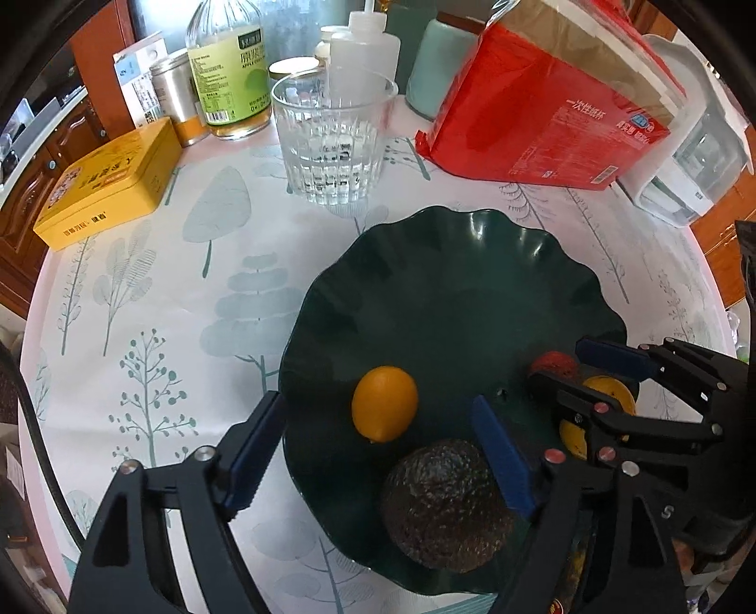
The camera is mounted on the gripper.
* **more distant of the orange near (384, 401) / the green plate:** The green plate.
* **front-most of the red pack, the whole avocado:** The whole avocado.
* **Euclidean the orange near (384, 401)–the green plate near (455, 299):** 8 centimeters.
